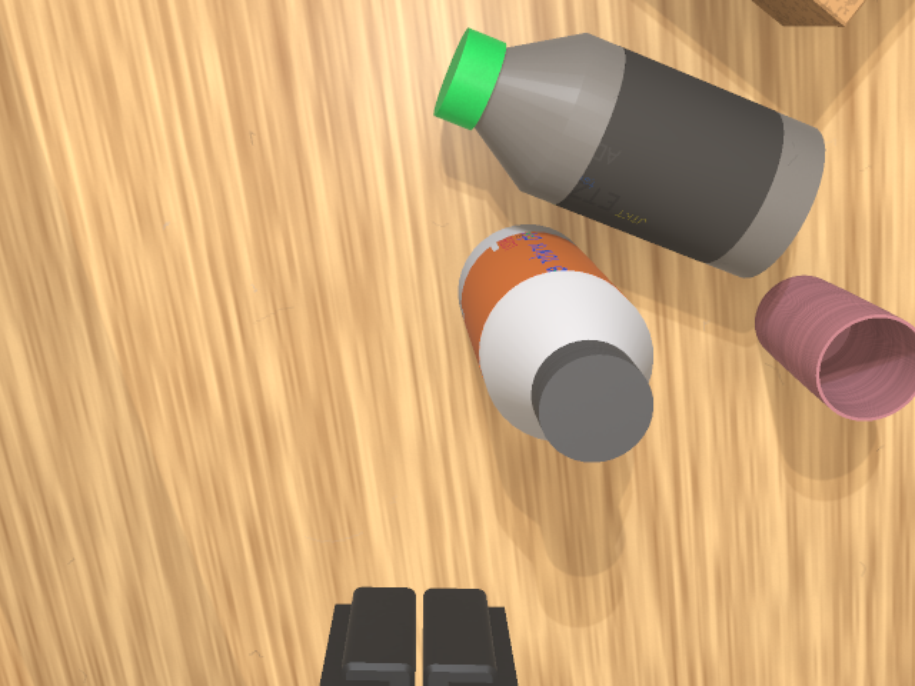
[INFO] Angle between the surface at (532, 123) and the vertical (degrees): 56
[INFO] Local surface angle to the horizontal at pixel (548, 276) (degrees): 89
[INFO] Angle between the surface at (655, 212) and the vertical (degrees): 53
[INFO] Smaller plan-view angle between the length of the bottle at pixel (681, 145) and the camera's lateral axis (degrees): 22
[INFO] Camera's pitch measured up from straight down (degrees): 18
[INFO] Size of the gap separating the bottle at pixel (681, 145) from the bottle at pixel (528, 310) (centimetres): 1.1
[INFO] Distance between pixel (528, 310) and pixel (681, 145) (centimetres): 7.7
